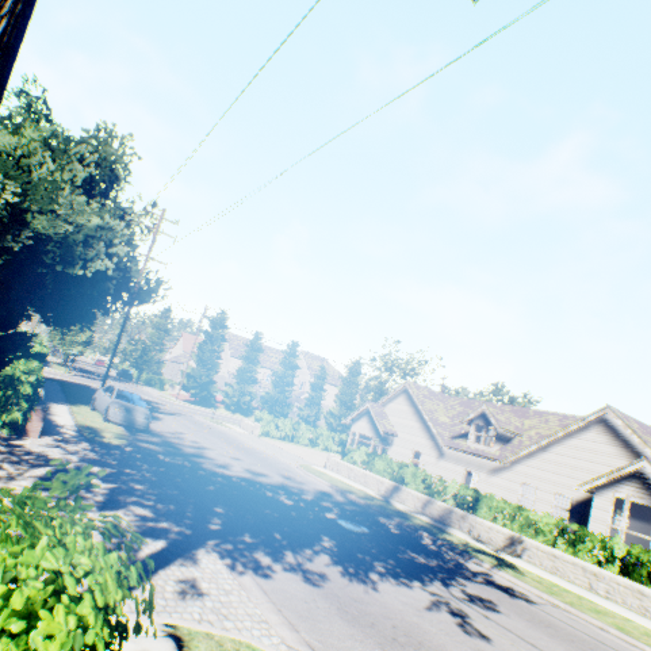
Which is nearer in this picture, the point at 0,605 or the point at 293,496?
the point at 0,605

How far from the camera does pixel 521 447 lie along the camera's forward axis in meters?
28.7

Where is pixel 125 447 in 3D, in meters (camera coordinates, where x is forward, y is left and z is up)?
(14.95, 7.24, -4.43)

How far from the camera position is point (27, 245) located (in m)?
17.5

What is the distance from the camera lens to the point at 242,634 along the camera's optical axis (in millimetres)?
5413

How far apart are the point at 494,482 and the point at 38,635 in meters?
30.6

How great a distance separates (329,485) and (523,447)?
50.7 ft

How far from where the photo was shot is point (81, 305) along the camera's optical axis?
2202cm

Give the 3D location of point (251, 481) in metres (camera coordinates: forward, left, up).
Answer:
(15.61, 2.79, -5.82)

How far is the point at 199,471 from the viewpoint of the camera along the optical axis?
1457 centimetres

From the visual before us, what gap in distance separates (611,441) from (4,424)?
90.7 feet

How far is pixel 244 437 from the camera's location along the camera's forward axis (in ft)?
98.3

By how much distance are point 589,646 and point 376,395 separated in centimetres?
5754

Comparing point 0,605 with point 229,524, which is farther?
point 229,524

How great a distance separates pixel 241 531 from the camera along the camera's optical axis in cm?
954

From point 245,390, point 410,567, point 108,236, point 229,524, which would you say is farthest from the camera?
point 245,390

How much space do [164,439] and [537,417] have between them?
25894mm

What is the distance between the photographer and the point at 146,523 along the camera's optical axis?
26.7 ft

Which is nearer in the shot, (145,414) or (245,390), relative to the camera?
(145,414)

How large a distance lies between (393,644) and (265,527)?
4772mm

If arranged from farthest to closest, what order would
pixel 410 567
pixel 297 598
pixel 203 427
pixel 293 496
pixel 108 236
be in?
pixel 203 427
pixel 108 236
pixel 293 496
pixel 410 567
pixel 297 598

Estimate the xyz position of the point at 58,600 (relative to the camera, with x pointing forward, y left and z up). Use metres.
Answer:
(1.68, 1.11, -1.15)

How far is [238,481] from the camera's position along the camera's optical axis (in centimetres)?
1496
